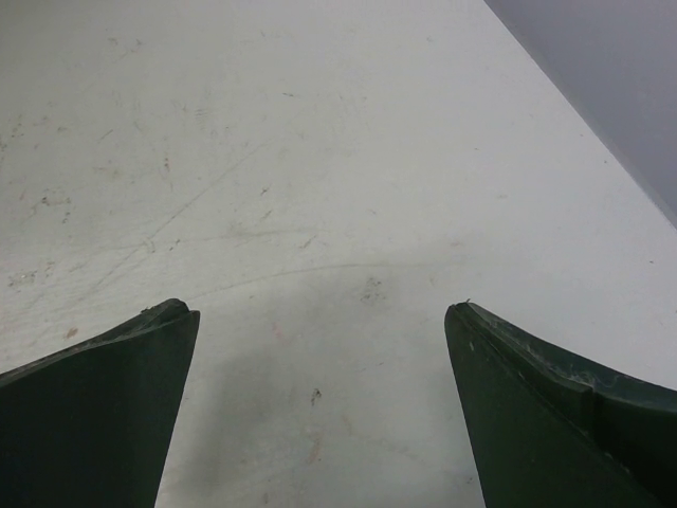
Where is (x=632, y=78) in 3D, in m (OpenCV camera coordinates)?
(0.198, -0.118, 0.309)

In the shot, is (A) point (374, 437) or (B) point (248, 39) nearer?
(A) point (374, 437)

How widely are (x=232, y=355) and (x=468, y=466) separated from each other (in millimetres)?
106

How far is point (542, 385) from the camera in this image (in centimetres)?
8.7

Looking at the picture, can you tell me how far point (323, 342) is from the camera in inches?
8.00

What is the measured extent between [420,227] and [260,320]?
9.7cm

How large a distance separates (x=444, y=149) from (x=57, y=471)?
248 mm

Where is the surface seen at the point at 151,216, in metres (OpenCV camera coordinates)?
(-0.093, -0.019, 0.227)

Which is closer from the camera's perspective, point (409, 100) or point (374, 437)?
point (374, 437)

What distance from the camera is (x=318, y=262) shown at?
224 millimetres

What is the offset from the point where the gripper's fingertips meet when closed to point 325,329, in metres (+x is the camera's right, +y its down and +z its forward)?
(0.000, 0.016, 0.057)

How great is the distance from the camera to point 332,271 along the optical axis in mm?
222

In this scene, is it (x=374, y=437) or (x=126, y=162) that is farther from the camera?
(x=126, y=162)

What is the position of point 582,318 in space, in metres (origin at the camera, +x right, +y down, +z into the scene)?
(0.119, 0.031, 0.225)

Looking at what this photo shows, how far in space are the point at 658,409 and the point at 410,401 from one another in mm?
139

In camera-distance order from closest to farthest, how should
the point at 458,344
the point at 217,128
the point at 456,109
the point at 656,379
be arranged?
1. the point at 458,344
2. the point at 656,379
3. the point at 217,128
4. the point at 456,109

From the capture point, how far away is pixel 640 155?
12.24 inches

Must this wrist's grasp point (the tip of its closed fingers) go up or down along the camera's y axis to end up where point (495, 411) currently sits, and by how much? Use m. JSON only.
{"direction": "down", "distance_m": 0.019}

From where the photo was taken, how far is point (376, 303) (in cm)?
21.6

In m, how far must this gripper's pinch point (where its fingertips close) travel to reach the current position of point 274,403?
0.061

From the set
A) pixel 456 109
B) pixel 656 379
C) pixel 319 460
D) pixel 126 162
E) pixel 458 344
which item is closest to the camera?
pixel 458 344

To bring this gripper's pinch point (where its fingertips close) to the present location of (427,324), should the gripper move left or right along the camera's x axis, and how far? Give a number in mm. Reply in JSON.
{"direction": "right", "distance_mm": 47}

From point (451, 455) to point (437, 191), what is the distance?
13.7cm

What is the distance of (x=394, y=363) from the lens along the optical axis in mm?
202

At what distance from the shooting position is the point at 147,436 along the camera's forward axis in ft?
0.360

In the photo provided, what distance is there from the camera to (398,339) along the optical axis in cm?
20.8

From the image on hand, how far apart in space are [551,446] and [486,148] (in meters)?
0.224
